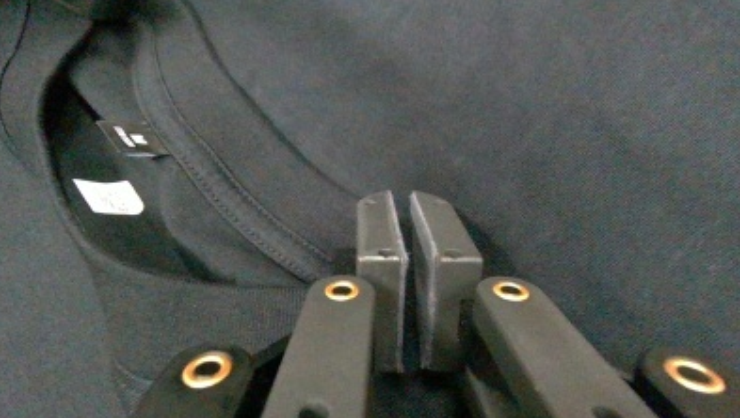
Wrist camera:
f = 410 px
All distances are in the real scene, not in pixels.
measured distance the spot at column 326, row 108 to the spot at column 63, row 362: 11.3 cm
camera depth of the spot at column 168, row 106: 16.0 cm
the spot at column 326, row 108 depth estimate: 14.8 cm
